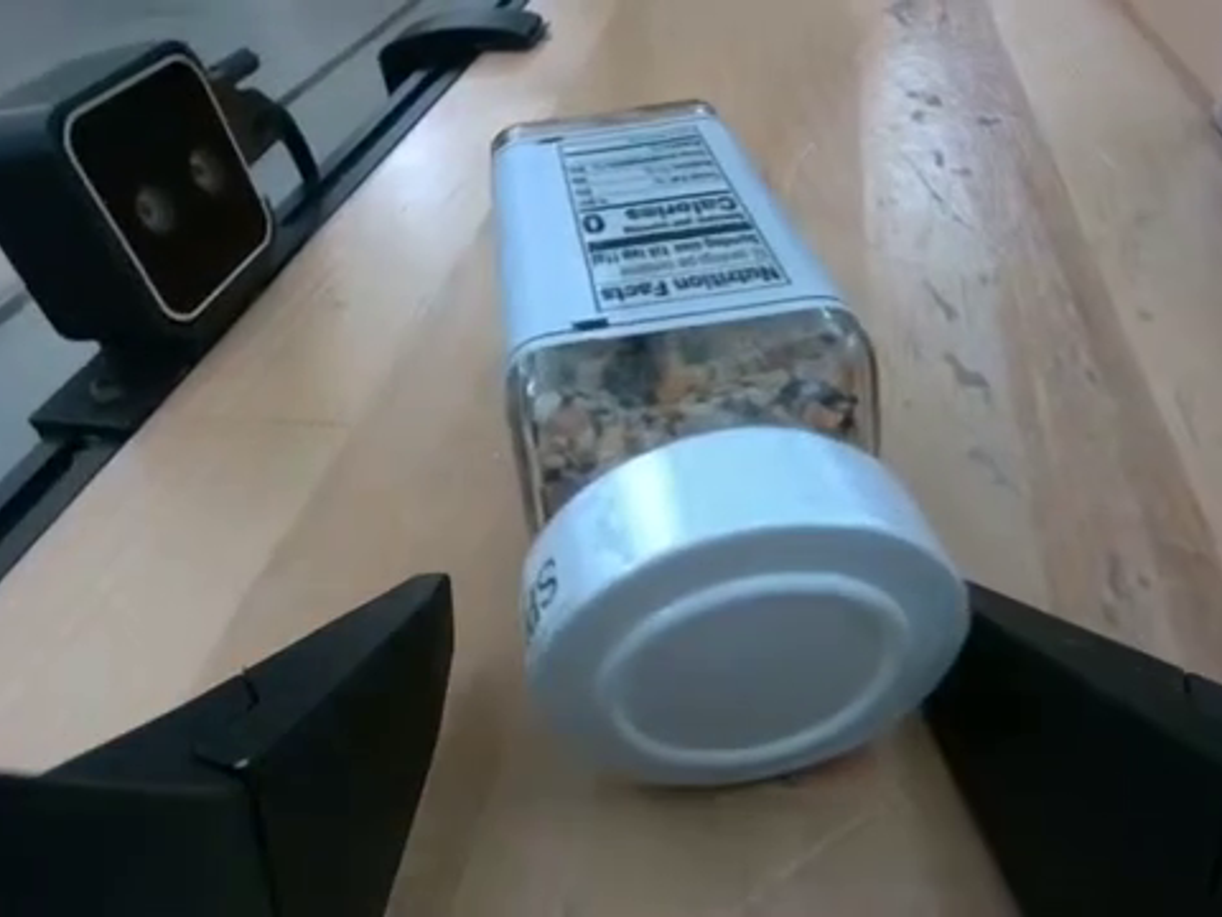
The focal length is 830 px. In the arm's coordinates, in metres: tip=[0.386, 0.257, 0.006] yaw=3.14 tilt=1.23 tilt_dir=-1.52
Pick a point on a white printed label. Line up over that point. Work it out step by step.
White printed label: at (675, 245)
Going straight down, the gripper lands at: (677, 603)
Offset right in the picture ≈ 0.005 m
Offset up in the picture ≈ 0.024 m
Picture right, in the arm's axes = (cos(yaw), sin(yaw)) = (cos(3.14), sin(3.14)) = (-1.000, 0.002)
Picture up, in the arm's axes = (-sin(yaw), cos(yaw)) = (-0.002, -1.000)
Move = offset right × picture right + offset up × picture up = 0.005 × (-1.000, 0.002) + 0.024 × (-0.002, -1.000) = (-0.005, -0.024) m
Goal = tip + move = (0.386, 0.257) + (-0.005, -0.024) = (0.381, 0.233) m
Length of the move = √((-0.005)² + (-0.024)²) = 0.025 m
Lined up before the move (within 0.02 m)? 0.025 ≥ 0.02, so no
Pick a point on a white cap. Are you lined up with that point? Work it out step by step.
White cap: at (749, 589)
Going straight down, the gripper lands at: (677, 603)
Offset right in the picture ≈ 0.007 m
Offset up in the picture ≈ -0.025 m
Picture right, in the arm's axes = (cos(yaw), sin(yaw)) = (cos(3.14), sin(3.14)) = (-1.000, 0.002)
Picture up, in the arm's axes = (-sin(yaw), cos(yaw)) = (-0.002, -1.000)
Move = offset right × picture right + offset up × picture up = 0.007 × (-1.000, 0.002) + (-0.025) × (-0.002, -1.000) = (-0.007, 0.025) m
Goal = tip + move = (0.386, 0.257) + (-0.007, 0.025) = (0.379, 0.282) m
Length of the move = √((-0.007)² + 0.025²) = 0.026 m
Lined up (within 0.02 m)? 0.026 ≥ 0.02, so no
